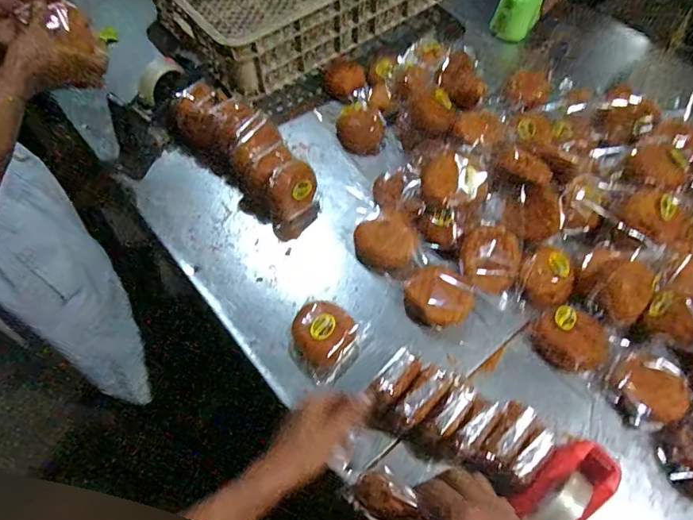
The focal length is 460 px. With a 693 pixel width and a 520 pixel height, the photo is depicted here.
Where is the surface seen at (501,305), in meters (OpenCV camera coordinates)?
(0.249, 0.073, 0.744)

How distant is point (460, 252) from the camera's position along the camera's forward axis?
2.499 ft

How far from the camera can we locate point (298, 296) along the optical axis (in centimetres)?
74.4

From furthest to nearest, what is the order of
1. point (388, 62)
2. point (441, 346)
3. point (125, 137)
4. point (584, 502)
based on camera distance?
point (388, 62), point (125, 137), point (441, 346), point (584, 502)

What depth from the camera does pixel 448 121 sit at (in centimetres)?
86.9

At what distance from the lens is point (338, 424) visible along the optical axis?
0.479 m

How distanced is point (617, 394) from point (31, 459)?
996mm

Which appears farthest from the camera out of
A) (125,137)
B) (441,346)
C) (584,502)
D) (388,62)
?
(388,62)

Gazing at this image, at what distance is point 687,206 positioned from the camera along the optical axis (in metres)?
0.810

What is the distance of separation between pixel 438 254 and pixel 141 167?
59.3 centimetres

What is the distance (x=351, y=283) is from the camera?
2.501 ft

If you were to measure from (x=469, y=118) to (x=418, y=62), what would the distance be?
19.9 centimetres

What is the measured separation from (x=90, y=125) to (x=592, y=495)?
38.24 inches

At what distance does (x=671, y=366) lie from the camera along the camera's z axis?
2.169 ft

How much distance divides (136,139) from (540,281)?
772 mm

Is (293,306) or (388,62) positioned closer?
(293,306)

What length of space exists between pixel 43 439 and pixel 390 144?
0.852 meters

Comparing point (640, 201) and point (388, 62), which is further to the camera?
point (388, 62)

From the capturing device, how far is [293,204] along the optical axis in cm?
78.8

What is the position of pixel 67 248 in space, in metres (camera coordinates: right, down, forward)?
(-0.499, -0.020, 0.834)

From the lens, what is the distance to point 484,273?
754mm

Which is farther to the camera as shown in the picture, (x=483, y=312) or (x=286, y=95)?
(x=286, y=95)

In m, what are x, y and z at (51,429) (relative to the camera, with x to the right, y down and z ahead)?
(-0.551, 0.318, 0.866)
